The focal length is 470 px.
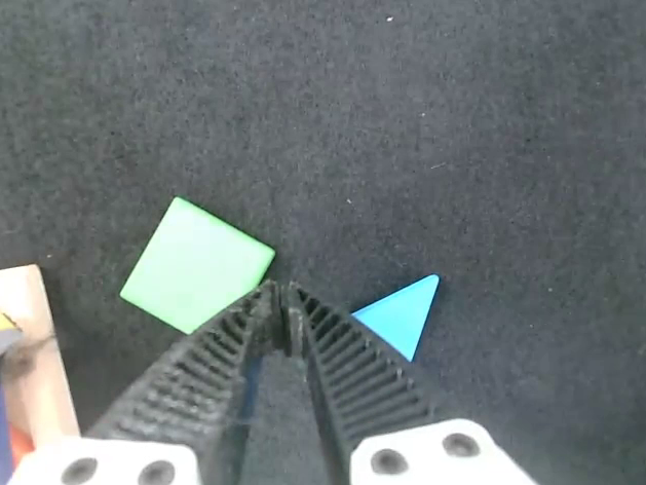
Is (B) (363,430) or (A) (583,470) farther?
(A) (583,470)

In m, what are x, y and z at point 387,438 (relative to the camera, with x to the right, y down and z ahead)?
(0.011, 0.032, 0.077)

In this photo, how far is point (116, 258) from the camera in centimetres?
15.3

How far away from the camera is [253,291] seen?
0.395ft

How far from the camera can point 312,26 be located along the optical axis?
0.486ft

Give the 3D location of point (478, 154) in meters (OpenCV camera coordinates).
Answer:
(0.049, -0.028, 0.148)

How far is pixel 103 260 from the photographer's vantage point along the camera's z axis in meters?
0.153

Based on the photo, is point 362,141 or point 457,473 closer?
point 457,473

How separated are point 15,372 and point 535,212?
172 mm

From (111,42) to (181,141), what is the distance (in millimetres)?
39

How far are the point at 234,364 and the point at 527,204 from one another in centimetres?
10.5

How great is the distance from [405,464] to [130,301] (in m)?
0.101

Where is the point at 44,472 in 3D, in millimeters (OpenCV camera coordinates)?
(-41, 34, 69)

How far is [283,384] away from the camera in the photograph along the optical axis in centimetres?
15.3

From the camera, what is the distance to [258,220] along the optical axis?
15.1cm

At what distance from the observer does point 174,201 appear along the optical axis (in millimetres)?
143

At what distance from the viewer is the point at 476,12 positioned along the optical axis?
147 millimetres

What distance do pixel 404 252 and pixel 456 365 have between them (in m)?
0.040

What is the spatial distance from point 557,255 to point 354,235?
0.210ft

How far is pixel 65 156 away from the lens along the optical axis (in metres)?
0.152

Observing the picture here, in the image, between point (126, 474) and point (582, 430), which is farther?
point (582, 430)
